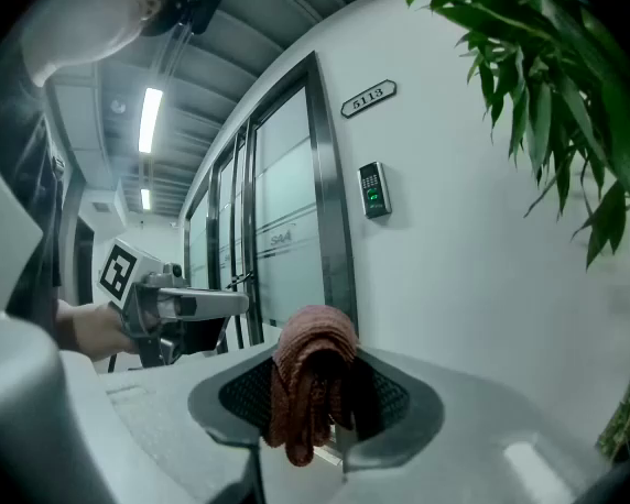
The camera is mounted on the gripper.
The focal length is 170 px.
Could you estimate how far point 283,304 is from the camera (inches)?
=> ~36 in
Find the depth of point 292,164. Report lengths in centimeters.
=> ~94 cm
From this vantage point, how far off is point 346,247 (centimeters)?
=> ~58 cm
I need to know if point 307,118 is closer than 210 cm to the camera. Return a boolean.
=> true
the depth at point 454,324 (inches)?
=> ~14 in
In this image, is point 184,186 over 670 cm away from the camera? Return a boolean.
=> false
